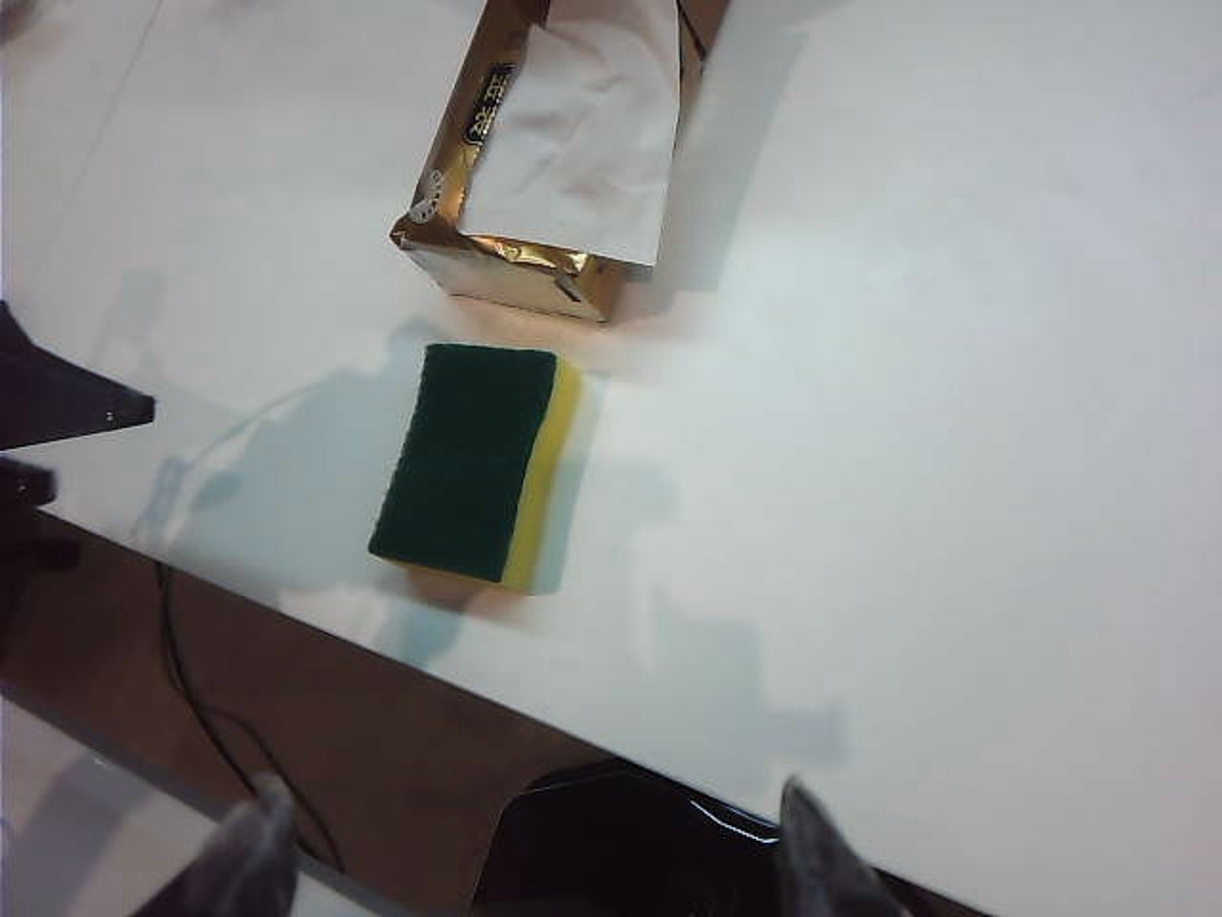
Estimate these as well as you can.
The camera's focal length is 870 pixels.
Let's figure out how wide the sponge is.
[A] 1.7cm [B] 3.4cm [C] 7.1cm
[C]
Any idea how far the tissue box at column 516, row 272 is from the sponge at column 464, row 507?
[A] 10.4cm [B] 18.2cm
[A]
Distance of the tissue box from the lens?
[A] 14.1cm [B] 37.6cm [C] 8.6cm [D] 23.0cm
[B]
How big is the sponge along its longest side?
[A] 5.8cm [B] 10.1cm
[B]
